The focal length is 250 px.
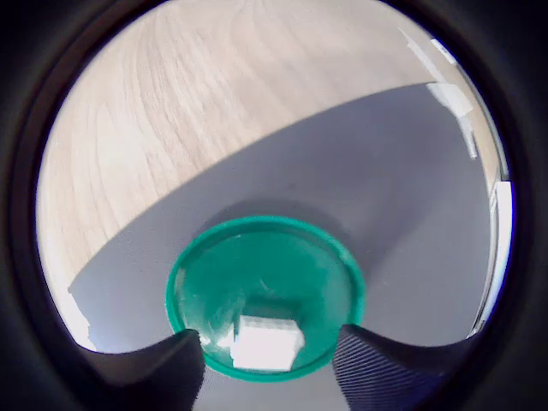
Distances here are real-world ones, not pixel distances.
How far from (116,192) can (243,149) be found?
0.06 meters

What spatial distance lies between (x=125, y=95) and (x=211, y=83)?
0.05 m

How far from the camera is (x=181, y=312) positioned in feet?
0.29

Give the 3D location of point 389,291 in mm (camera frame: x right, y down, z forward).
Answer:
(57, 40, 103)

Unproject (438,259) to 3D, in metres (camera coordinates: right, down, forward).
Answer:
(0.097, 0.028, 0.106)

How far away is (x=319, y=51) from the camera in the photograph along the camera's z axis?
0.09 m

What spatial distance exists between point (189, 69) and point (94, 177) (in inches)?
2.86

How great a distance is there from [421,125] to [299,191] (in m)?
0.08

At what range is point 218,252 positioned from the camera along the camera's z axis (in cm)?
8.9

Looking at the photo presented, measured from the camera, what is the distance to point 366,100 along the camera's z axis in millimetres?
93

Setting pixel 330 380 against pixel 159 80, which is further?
pixel 330 380

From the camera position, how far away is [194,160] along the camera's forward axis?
8.9 centimetres

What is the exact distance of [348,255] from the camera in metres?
0.09

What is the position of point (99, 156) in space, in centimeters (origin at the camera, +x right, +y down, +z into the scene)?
(-9.1, -2.9, 8.2)

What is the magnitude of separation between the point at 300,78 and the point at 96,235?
12.6cm

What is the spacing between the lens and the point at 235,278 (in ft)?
0.30

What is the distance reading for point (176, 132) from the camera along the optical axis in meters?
0.09

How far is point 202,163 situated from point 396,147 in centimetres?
8.7

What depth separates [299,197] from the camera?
94mm
